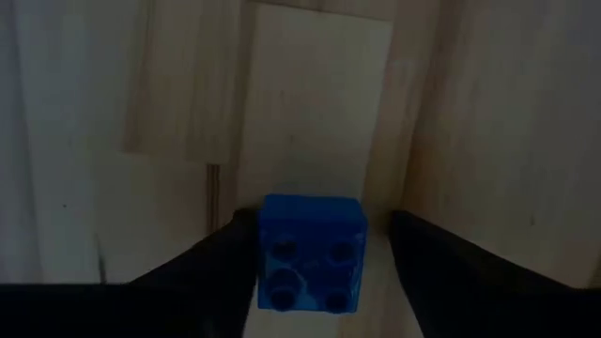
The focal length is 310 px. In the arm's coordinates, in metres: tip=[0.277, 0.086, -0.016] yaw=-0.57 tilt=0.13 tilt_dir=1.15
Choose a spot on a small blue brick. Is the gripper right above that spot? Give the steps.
Small blue brick: pixel (312, 253)
Spot straight below the gripper: (330, 224)
Gap right in the image: about -0.006 m
Gap up in the image: about 0.004 m
Image right, in the arm's axes = (cos(yaw), sin(yaw)) = (cos(-0.57), sin(-0.57)) = (0.842, -0.540)
Image up, in the arm's axes = (-sin(yaw), cos(yaw)) = (0.540, 0.842)
Move = gap right * image right + gap up * image up = -0.006 * (0.842, -0.540) + 0.004 * (0.540, 0.842) = (-0.003, 0.007) m
New position = tip + move = (0.277, 0.086) + (-0.003, 0.007) = (0.274, 0.093) m
Distance to move = sqrt((-0.003)^2 + 0.007^2) = 0.008 m
Lined up (within 0.02 m)? 0.008 < 0.02, so yes
